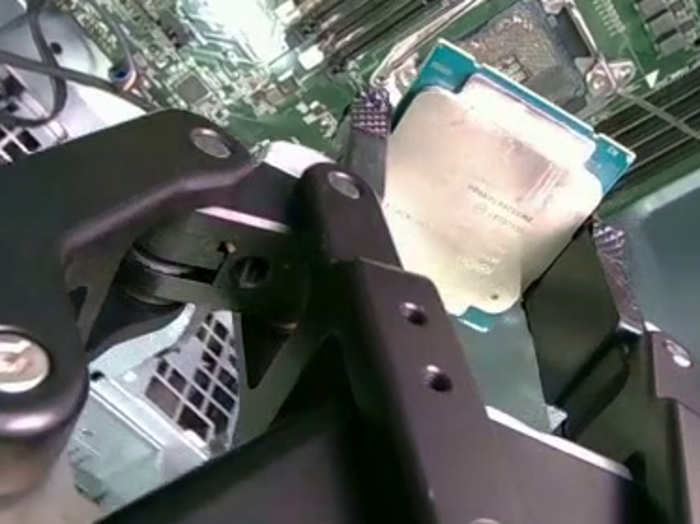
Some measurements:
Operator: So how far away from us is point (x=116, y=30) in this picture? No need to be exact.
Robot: 33 cm
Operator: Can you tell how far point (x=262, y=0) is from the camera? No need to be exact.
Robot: 32 cm
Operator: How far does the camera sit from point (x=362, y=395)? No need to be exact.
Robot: 8 cm
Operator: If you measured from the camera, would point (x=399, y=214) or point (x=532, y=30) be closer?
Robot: point (x=399, y=214)
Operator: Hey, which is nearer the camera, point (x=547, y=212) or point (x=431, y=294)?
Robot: point (x=431, y=294)
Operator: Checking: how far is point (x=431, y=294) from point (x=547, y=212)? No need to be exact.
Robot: 6 cm
